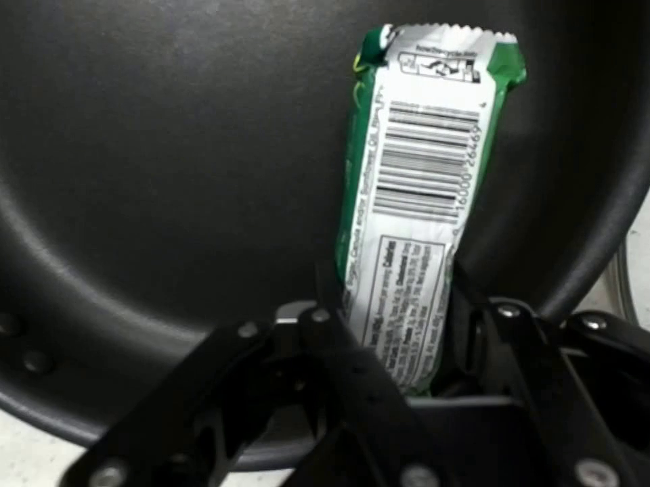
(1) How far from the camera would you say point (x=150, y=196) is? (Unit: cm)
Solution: 21.0 cm.
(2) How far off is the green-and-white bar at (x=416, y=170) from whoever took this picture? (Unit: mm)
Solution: 144 mm.
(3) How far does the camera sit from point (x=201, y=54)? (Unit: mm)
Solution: 196 mm.
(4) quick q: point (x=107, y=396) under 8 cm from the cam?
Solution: No.
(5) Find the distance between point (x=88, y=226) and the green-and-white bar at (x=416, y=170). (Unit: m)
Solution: 0.147 m.
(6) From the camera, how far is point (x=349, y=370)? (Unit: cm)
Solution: 9.6 cm.
